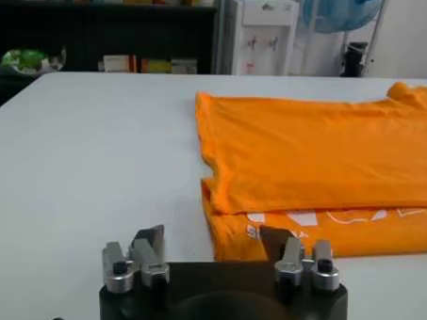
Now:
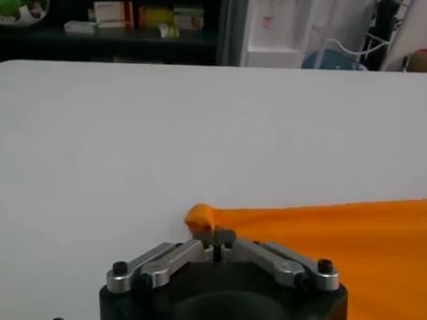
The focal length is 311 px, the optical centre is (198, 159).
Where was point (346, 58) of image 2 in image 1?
hidden
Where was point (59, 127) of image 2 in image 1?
[95, 101]
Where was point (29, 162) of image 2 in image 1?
[78, 115]
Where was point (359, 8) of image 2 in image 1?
[330, 57]
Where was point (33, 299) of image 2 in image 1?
[90, 162]
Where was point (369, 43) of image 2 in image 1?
hidden
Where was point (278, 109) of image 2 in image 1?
[243, 94]
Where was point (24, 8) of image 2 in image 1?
[46, 60]
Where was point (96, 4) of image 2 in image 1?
[105, 57]
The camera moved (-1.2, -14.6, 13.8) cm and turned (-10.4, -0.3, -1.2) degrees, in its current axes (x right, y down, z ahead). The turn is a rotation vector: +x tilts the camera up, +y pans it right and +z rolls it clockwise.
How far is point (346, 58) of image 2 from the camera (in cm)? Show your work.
Match in image 1: hidden, so can't triangulate
Depth by eye ≈ 155.7 cm
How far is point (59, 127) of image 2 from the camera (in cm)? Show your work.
Match in image 1: (95, 101)
Lens distortion: small
Without the rotation = (95, 101) rotated by (10.4, 0.3, 1.2) degrees = (93, 38)
Disparity in y = 38 − 127 = -89 px
Pixels from centre = 38 − 159 = -121 px
Depth = (focal length × move down − pixels from centre × move ahead) ÷ disparity = (311 × (-14.6) − (-121) × 13.8) ÷ (-89) = (-4540.6 − (-1669.8)) ÷ (-89) = -2870.8 ÷ (-89) = 32.3 cm
